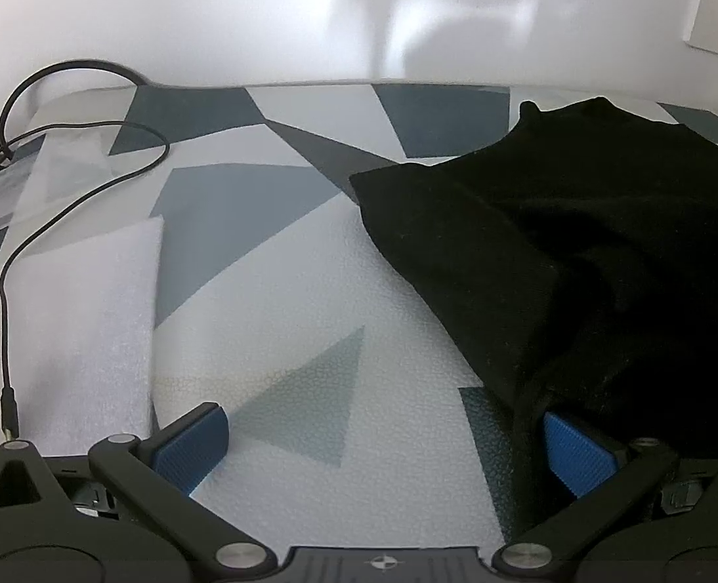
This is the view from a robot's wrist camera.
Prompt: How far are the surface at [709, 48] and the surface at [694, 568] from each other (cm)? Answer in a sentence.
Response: The segment joining the surface at [709, 48] and the surface at [694, 568] has a length of 49.8 cm.

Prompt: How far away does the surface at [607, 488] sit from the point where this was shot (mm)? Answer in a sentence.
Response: The surface at [607, 488] is at a depth of 73 mm.

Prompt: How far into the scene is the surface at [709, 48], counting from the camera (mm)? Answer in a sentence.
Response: The camera is separated from the surface at [709, 48] by 339 mm.

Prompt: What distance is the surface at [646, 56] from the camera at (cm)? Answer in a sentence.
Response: Seen from the camera, the surface at [646, 56] lies at a depth of 35.0 cm.

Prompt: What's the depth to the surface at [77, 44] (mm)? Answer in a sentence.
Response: Along the camera's viewing axis, the surface at [77, 44] is 296 mm out.

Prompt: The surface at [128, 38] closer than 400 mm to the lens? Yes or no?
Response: yes

